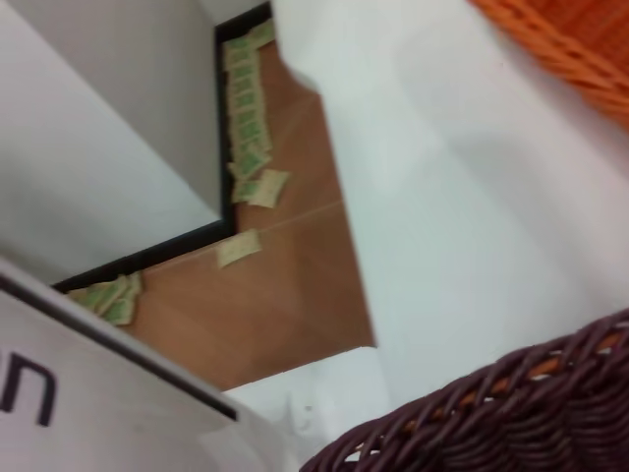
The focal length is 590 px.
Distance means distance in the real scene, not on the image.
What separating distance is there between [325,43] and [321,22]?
27mm

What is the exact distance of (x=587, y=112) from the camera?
319 mm

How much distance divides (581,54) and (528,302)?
0.109 meters

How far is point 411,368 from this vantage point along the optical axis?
0.929ft

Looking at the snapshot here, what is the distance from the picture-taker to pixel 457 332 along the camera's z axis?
28.2cm

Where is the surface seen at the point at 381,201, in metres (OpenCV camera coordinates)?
(0.035, -0.021, 0.344)

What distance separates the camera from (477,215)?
310mm

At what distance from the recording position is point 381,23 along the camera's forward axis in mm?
431

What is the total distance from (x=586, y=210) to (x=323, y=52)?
9.20 inches

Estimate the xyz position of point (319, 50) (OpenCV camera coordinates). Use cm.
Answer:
(-0.1, -13.9, 44.5)

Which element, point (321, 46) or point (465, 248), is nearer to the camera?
point (465, 248)

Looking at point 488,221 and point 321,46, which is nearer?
point 488,221

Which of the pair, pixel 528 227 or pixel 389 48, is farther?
pixel 389 48

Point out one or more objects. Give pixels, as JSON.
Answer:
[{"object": "orange basket", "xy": [570, 29]}]

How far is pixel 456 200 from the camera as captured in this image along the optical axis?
32.1cm

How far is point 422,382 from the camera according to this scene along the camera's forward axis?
277 mm

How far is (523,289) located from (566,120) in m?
0.103

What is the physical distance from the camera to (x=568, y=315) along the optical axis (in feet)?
0.867
